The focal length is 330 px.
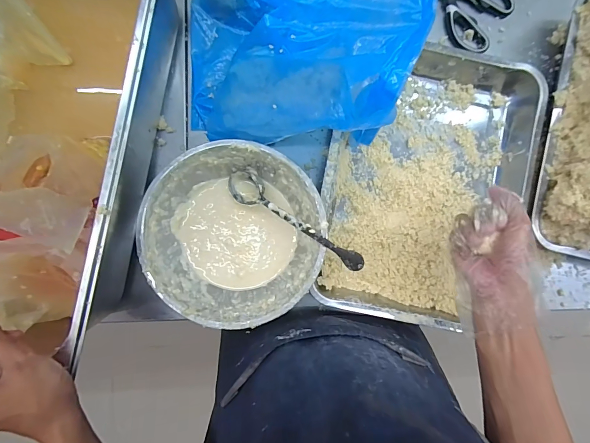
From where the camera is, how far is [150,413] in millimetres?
467

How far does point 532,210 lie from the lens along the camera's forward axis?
46.7 cm

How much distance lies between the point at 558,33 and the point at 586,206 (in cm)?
29.7

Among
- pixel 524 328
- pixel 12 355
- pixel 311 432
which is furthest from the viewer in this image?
pixel 524 328

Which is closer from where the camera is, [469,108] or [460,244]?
[460,244]

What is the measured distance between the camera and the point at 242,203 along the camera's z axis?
470mm

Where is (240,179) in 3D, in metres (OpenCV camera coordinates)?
(-0.077, -0.061, 0.468)

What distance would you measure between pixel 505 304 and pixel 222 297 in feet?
1.116

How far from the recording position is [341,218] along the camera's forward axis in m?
0.486

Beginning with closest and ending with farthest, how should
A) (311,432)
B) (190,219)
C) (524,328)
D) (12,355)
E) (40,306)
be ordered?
(311,432)
(12,355)
(524,328)
(40,306)
(190,219)

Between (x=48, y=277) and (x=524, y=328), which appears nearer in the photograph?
(x=524, y=328)

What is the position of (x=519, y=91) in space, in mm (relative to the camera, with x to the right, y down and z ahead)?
(332, -193, 485)

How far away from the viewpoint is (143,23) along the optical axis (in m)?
0.334

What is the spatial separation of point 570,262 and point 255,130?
0.520m

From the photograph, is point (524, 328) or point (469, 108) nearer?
point (524, 328)

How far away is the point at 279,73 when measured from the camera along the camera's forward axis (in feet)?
1.437

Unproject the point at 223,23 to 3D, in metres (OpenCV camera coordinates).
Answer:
(-0.104, -0.286, 0.474)

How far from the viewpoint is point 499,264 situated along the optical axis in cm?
34.9

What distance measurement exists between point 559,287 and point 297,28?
0.538 m

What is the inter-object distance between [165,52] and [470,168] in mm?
470

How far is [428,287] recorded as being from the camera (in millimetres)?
475

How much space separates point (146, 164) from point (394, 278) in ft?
1.265

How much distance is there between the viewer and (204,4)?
46.3cm
